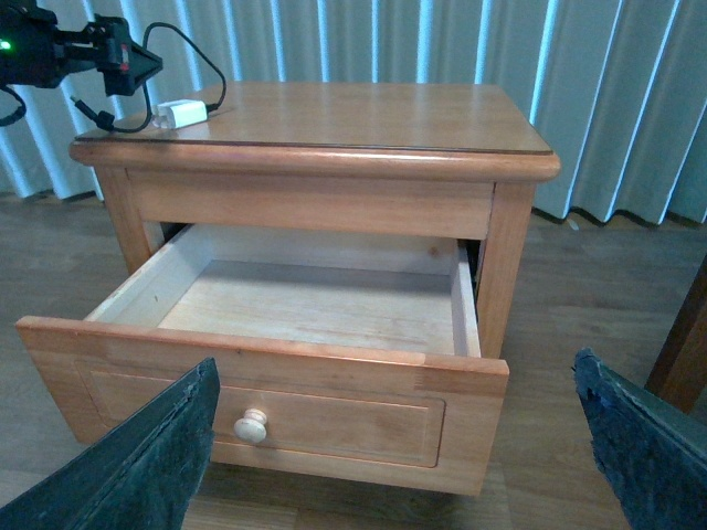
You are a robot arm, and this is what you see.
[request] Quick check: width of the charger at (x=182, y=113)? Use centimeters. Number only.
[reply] 2.9
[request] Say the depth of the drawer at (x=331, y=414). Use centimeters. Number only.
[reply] 33.1
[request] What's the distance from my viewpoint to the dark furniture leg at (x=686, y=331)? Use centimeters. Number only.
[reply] 56.4
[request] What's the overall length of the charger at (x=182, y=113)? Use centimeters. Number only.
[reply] 5.7
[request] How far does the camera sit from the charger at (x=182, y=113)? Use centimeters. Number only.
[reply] 47.3
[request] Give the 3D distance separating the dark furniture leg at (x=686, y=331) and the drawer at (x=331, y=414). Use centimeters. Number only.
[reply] 50.5
